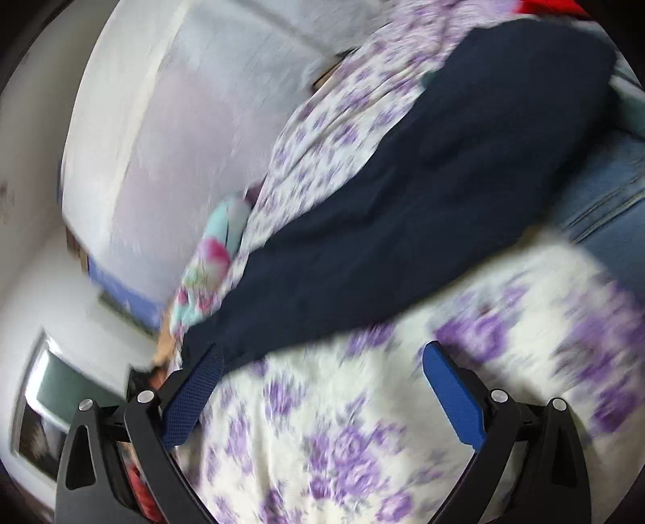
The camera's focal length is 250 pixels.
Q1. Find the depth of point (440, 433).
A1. 3.3 inches

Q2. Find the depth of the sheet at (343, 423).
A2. 5.3 inches

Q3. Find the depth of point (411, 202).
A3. 6.4 inches

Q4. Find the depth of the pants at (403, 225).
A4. 6.2 inches

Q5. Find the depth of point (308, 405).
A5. 6.5 inches

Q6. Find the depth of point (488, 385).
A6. 3.1 inches

